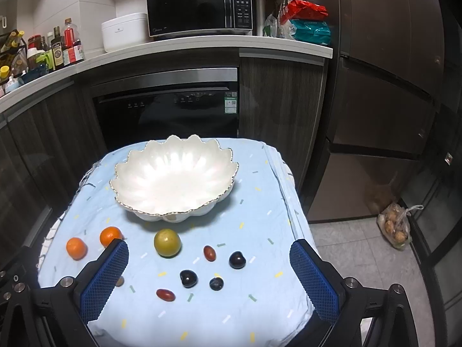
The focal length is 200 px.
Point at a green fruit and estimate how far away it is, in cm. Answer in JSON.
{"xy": [167, 242], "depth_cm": 31.1}
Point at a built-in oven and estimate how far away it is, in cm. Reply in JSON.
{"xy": [168, 108], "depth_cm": 68.5}
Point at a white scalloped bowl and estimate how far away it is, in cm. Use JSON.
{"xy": [174, 178], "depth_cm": 48.6}
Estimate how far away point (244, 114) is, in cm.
68.5
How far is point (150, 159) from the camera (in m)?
0.504
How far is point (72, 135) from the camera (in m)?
0.610
